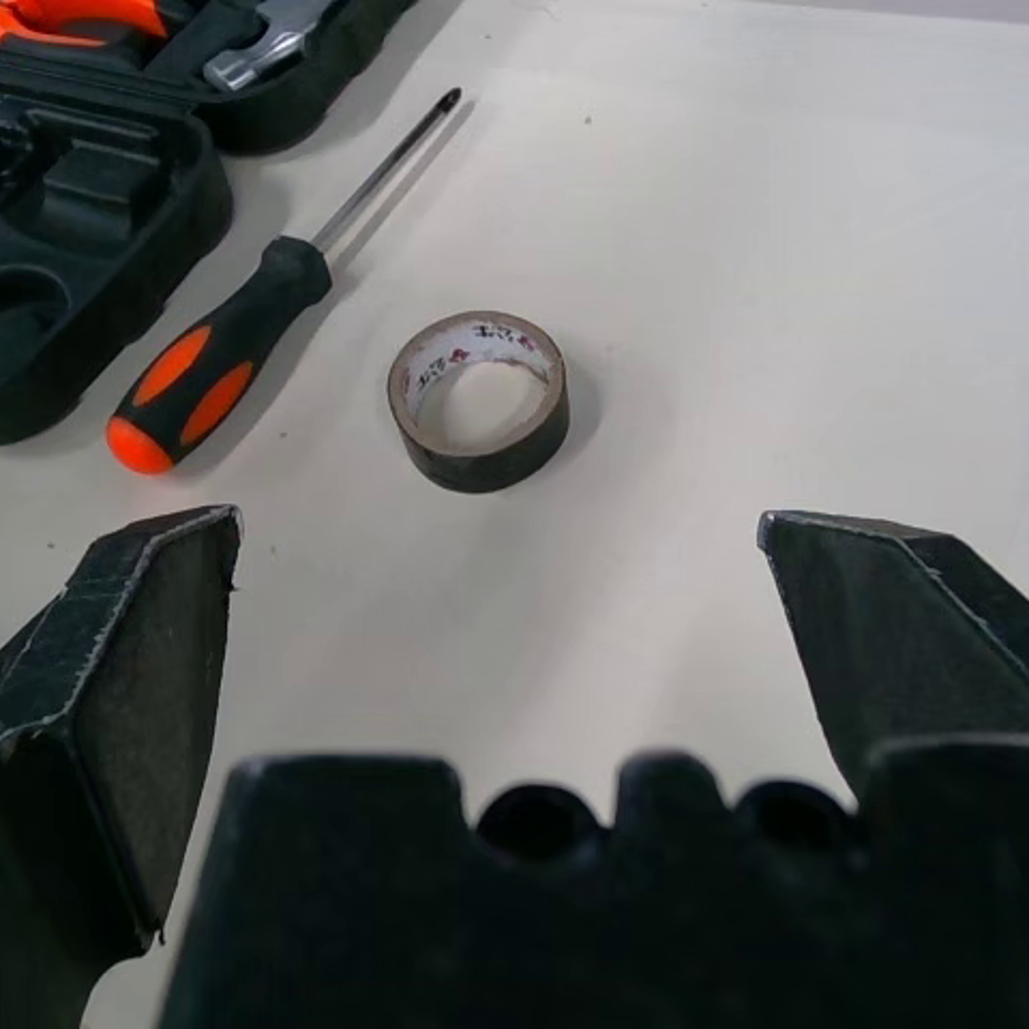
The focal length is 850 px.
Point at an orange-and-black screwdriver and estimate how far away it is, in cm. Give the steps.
Location: (185, 395)
Opposite edges: (266, 251), (316, 301)
Span in the image = sqrt((316 - 266)^2 + (301 - 251)^2) = 71 px
Physical span: about 2.2 cm
Depth = focal length * physical span / span in the image = 850 * 2.2 / 71 = 26.3 cm
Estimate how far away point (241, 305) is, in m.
0.263
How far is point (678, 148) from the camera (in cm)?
28.4
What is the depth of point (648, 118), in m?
0.294
